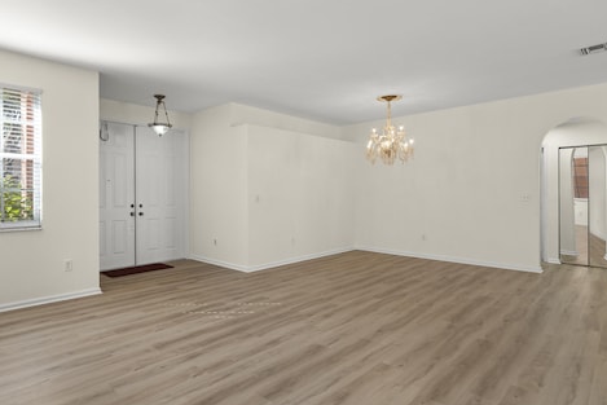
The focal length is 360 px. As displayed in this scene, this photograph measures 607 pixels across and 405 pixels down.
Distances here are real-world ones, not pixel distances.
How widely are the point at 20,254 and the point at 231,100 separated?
3.80 meters

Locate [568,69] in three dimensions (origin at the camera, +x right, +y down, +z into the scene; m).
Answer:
(3.40, -1.74, 4.95)

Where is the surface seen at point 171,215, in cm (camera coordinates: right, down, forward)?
(-263, 25, 677)

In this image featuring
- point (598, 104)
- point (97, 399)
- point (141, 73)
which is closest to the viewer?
point (97, 399)

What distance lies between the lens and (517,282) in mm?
5509

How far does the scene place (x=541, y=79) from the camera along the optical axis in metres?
5.36

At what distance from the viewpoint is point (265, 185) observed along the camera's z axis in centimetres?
617

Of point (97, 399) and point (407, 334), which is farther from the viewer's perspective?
point (407, 334)

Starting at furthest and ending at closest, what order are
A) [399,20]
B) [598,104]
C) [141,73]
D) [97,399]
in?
1. [598,104]
2. [141,73]
3. [399,20]
4. [97,399]

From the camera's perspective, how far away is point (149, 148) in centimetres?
638

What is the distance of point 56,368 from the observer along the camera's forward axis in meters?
2.55

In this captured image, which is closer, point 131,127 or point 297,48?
point 297,48

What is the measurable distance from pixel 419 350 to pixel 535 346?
1036 mm

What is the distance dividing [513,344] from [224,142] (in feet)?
16.0

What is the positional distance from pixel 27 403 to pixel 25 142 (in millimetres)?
3004

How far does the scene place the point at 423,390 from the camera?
8.24ft

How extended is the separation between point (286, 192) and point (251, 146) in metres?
1.16

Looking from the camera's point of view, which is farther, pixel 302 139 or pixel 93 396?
pixel 302 139

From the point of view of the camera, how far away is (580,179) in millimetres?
11612

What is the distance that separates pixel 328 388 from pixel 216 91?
4493 millimetres

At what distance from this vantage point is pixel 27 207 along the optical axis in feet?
12.8

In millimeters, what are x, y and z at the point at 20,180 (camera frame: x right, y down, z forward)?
(-3312, -257, 3824)

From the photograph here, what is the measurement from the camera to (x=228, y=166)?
610 cm
